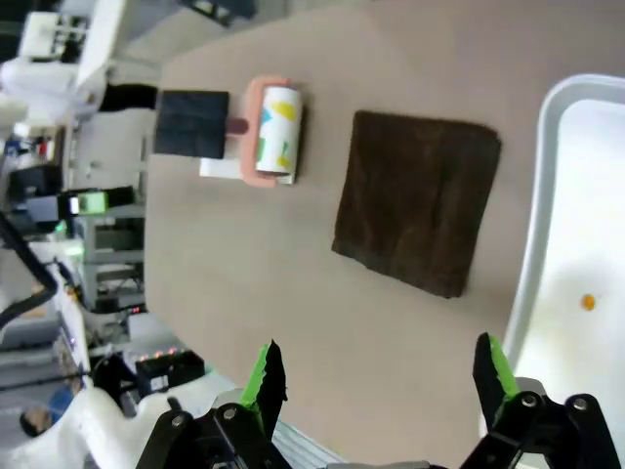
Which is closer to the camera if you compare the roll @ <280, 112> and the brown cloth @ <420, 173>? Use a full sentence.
For the roll @ <280, 112> versus the brown cloth @ <420, 173>, closer to the camera is the brown cloth.
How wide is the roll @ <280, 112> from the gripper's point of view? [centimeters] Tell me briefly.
The real-world width of the roll @ <280, 112> is close to 4.6cm.
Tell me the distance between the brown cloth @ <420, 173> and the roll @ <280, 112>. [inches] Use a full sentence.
Measured in 3D, the distance from the brown cloth @ <420, 173> to the roll @ <280, 112> is 6.8in.
